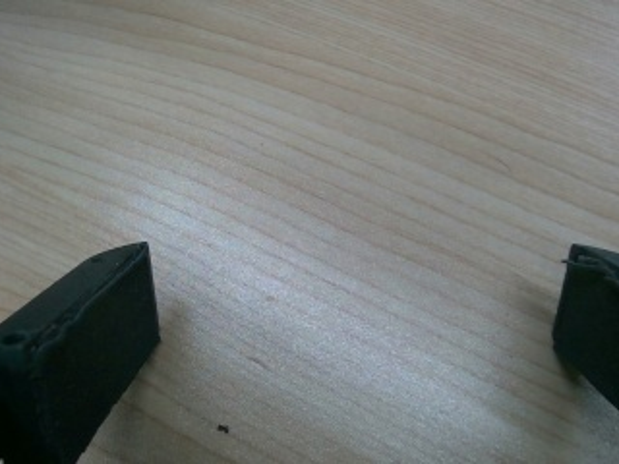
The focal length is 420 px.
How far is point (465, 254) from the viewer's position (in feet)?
0.342

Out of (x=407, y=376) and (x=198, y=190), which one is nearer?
(x=407, y=376)

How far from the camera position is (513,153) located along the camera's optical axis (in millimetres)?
117

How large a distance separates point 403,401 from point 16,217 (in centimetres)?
10.8

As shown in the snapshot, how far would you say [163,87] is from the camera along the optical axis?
132 mm

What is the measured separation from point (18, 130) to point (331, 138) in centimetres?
9.3

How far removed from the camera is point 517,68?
0.433ft

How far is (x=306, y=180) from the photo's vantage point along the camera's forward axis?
0.115 meters

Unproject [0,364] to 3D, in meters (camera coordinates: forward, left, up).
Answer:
(0.053, 0.039, -0.017)

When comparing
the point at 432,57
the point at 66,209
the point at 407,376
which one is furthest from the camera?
the point at 432,57

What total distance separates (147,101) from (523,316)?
0.120 m

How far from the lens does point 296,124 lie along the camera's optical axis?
12.4 centimetres

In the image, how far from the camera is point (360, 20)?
144mm

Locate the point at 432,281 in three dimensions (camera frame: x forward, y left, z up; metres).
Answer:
(0.101, -0.030, -0.012)

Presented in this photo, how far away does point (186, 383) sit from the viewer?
92mm

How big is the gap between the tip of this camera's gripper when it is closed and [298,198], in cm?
2.1

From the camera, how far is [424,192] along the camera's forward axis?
112mm

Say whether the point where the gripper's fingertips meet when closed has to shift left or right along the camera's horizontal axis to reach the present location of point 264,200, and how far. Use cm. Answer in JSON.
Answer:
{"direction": "left", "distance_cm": 2.3}

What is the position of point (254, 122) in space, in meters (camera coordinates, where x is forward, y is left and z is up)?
(0.124, 0.016, 0.032)

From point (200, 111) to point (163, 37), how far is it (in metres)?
0.037

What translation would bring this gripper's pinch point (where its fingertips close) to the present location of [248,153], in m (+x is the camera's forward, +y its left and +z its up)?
(0.007, 0.028, 0.029)

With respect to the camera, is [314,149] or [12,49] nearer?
[314,149]

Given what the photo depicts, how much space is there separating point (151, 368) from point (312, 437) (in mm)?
38

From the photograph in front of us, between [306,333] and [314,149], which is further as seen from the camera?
[314,149]

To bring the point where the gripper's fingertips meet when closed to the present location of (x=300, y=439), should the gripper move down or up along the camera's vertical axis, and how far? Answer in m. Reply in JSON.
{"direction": "down", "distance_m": 0.037}

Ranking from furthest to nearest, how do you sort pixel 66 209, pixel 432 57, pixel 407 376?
pixel 432 57
pixel 66 209
pixel 407 376

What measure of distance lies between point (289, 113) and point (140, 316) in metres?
0.075
